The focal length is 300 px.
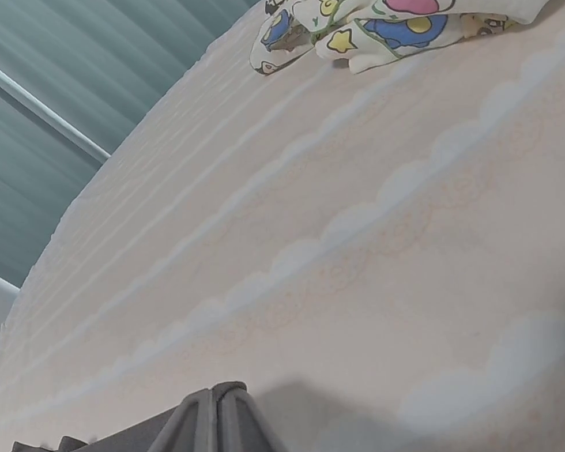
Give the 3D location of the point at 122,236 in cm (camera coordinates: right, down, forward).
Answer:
(-19.5, 1.2, 33.1)

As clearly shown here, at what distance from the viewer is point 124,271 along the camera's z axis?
25.8 centimetres

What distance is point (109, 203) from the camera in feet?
1.66

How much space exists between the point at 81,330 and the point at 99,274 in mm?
78

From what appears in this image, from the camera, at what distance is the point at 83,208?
29.18 inches

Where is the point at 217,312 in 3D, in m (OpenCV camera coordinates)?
(-0.032, 0.044, 0.147)

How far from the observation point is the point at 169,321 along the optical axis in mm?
167

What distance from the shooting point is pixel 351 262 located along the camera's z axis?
0.12 metres

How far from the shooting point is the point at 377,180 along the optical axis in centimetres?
13.5

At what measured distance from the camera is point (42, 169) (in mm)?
1352

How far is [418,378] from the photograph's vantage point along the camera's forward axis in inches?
3.18

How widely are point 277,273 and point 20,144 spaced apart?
1859mm

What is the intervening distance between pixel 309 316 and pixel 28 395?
14.91 inches

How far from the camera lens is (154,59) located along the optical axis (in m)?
1.22

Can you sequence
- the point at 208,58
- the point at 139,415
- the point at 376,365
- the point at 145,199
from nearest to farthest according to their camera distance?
the point at 376,365, the point at 139,415, the point at 145,199, the point at 208,58

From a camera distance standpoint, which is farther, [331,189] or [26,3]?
[26,3]

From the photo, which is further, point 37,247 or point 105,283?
point 37,247

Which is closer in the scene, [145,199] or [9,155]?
[145,199]

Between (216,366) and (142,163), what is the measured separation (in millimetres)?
480

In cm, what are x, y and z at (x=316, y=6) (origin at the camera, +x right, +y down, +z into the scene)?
(3.5, -17.3, 21.2)

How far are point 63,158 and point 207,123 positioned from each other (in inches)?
59.47

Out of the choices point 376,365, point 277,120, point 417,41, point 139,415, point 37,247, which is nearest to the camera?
point 376,365
